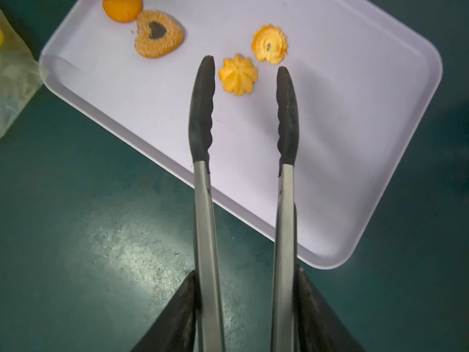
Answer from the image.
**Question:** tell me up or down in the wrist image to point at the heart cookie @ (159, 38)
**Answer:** up

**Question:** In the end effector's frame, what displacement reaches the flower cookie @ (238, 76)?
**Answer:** left by 9 mm, up by 78 mm, forward by 179 mm

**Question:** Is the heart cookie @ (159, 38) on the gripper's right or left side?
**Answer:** left

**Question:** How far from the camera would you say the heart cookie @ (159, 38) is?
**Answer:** ~228 mm

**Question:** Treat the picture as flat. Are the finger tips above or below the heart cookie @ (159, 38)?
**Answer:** below

